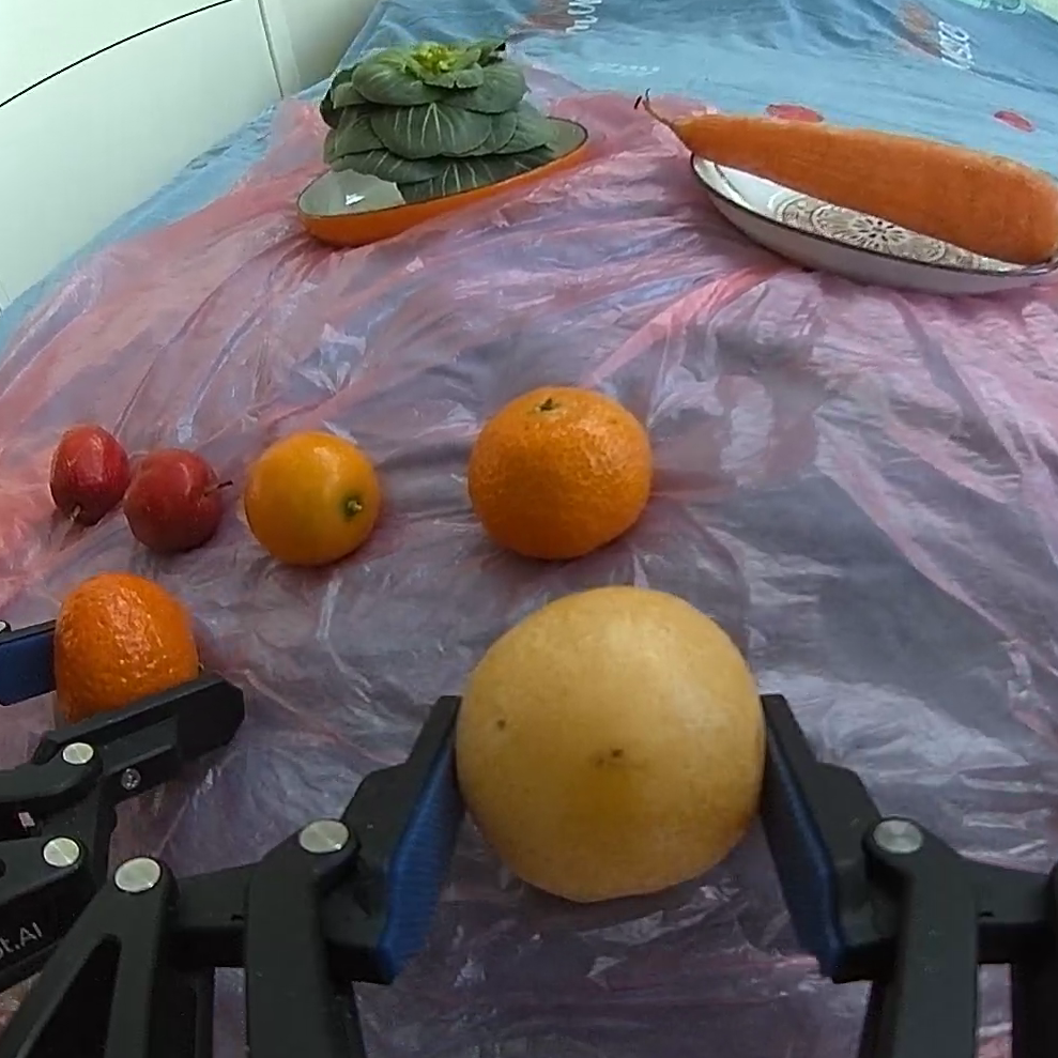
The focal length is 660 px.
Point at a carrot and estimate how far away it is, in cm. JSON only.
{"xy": [987, 204], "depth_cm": 22.0}
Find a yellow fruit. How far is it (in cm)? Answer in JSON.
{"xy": [613, 726], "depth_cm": 8.7}
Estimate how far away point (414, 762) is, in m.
0.095
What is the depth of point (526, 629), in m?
0.102
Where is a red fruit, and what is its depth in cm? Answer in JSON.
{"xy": [90, 465], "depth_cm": 18.2}
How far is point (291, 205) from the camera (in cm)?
34.4
